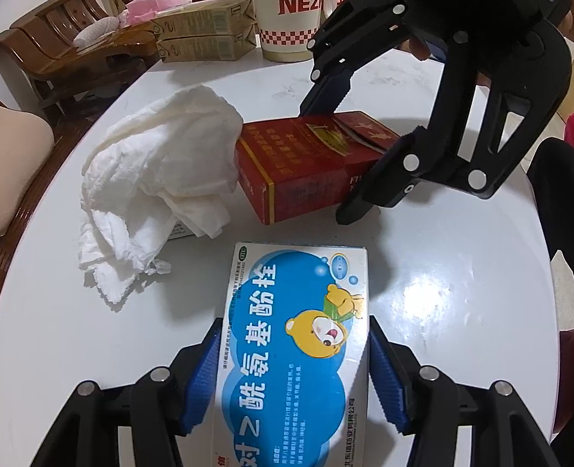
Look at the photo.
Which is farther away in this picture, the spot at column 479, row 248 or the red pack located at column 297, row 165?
The spot at column 479, row 248 is farther.
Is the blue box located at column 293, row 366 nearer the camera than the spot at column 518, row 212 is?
yes
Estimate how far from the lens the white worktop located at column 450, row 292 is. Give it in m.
It's about 0.131 m away.
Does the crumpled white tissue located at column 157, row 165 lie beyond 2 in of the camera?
yes
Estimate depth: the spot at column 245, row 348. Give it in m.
The camera is 0.097 m from the spot at column 245, row 348.
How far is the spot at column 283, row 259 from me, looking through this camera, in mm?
118 mm, roughly.
